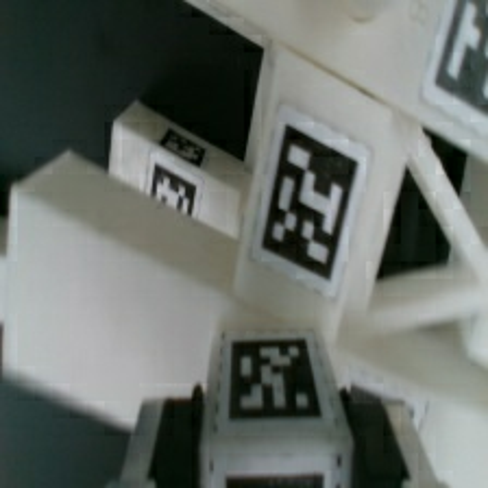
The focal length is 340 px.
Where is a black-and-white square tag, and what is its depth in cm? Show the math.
Position in the image: (310, 194)
Edges: (263, 190), (353, 211)
Span in pixels = sqrt((353 - 263)^2 + (211 - 190)^2) = 92 px
Actual span ≈ 2.5 cm
Distance from the camera = focal length * actual span / span in pixels = 340 * 2.5 / 92 = 9.2 cm
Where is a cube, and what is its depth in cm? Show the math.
Position in the image: (275, 415)
Edges: (205, 409), (343, 409)
Span in pixels = 343 - 205 = 138 px
Actual span ≈ 2.8 cm
Distance from the camera = focal length * actual span / span in pixels = 340 * 2.8 / 138 = 6.9 cm
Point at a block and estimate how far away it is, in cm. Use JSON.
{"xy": [153, 155], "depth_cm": 16.3}
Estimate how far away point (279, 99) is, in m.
0.089
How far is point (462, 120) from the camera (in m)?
0.087
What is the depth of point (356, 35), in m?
0.085
